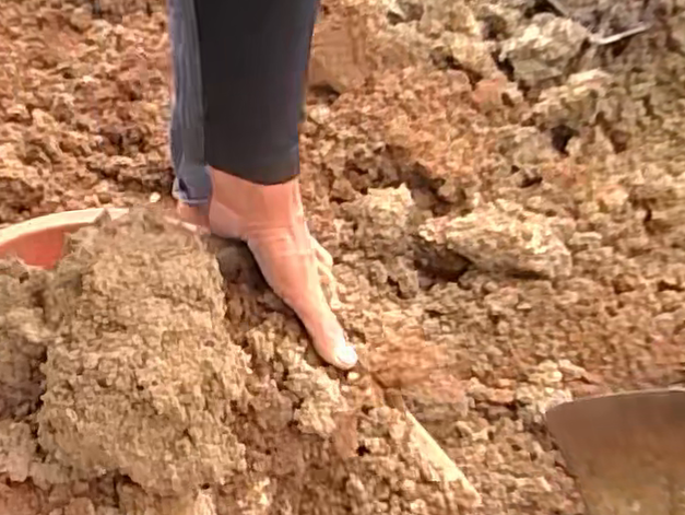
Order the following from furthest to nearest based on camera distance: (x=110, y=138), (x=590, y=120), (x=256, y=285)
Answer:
1. (x=590, y=120)
2. (x=110, y=138)
3. (x=256, y=285)

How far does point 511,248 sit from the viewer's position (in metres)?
0.81

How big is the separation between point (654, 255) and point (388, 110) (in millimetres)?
367

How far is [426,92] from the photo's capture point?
3.288 feet

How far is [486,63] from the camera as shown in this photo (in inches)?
42.35

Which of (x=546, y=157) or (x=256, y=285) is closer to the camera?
(x=256, y=285)

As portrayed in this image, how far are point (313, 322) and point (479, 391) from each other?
362 mm

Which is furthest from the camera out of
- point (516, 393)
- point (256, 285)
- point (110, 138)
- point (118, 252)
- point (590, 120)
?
point (590, 120)

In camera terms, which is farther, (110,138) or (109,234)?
(110,138)

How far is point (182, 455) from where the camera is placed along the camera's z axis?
0.37 metres

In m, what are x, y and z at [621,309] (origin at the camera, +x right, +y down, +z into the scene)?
(0.301, 0.068, 0.876)

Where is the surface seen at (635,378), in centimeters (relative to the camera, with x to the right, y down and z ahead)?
(30.8, 14.0, 83.8)

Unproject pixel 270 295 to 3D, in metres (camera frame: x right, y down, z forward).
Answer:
(-0.054, 0.029, 0.508)

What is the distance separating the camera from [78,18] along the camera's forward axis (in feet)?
3.45

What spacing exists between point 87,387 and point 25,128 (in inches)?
26.78

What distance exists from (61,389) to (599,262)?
0.69 metres

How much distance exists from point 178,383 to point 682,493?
507 millimetres

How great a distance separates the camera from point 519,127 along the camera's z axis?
1027 millimetres

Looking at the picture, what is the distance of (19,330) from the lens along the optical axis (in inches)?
15.25

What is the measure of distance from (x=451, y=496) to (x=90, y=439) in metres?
0.26

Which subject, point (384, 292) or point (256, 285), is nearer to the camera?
point (256, 285)

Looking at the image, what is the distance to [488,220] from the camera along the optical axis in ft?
2.77

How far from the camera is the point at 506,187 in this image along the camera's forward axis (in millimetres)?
981
